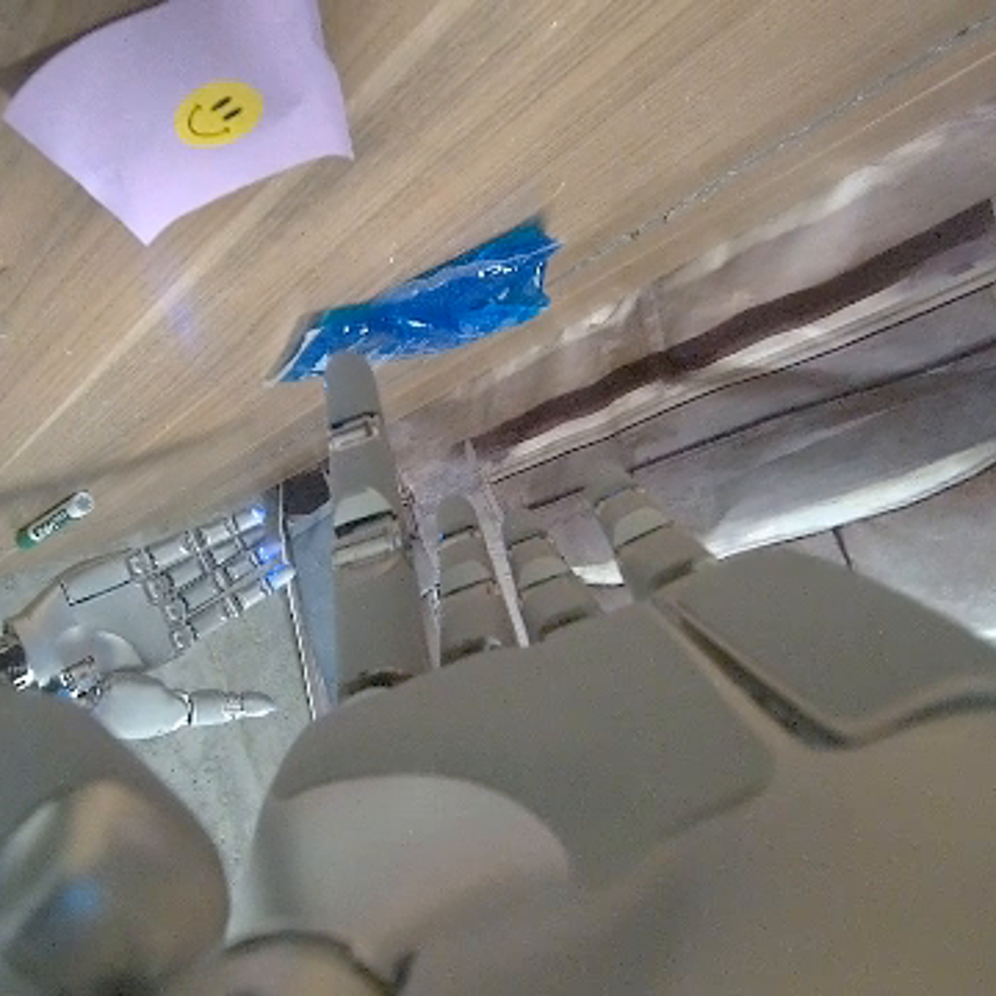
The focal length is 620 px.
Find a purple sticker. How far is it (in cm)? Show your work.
Position in the image: (183, 112)
Edges: (55, 164), (322, 50)
Span in the image = √((322 − 55)² + (164 − 50)²) = 290 px
True span ≈ 7.4 cm
Depth = focal length × true span / span in the image = 620 × 7.4 / 290 = 15.8 cm
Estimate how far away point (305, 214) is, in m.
0.25
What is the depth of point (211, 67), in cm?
15.4
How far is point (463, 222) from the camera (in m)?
0.33
